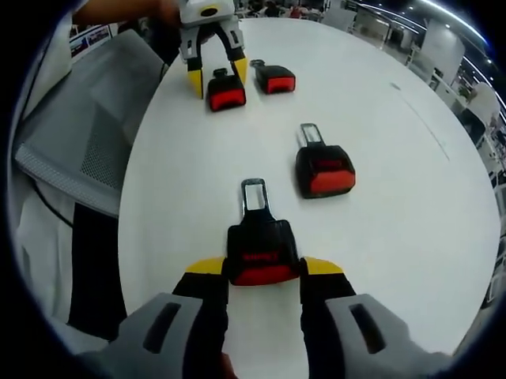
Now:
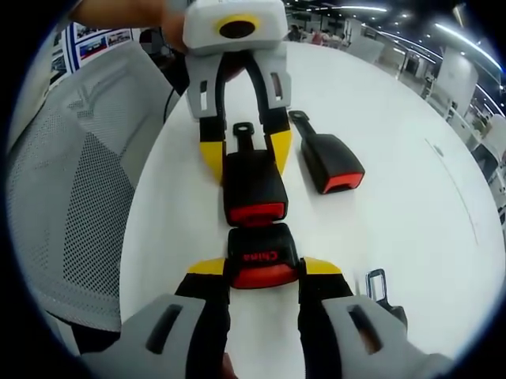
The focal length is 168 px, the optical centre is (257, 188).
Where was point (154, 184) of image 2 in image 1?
[156, 113]
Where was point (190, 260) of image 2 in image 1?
[181, 139]
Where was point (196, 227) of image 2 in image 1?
[185, 124]
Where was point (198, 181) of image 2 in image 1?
[186, 104]
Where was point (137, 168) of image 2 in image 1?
[136, 127]
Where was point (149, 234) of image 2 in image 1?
[153, 136]
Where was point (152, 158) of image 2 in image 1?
[154, 102]
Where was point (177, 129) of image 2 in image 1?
[170, 85]
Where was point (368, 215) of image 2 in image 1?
[305, 110]
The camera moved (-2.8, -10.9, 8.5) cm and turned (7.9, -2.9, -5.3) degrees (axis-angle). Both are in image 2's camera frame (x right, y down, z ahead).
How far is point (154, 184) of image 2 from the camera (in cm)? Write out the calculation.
Match in image 1: (156, 113)
Lens distortion: too large to triangulate
Depth ~ 17.8 cm
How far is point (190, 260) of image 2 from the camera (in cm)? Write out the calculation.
Match in image 1: (181, 139)
Lens distortion: too large to triangulate
Depth ~ 13.0 cm
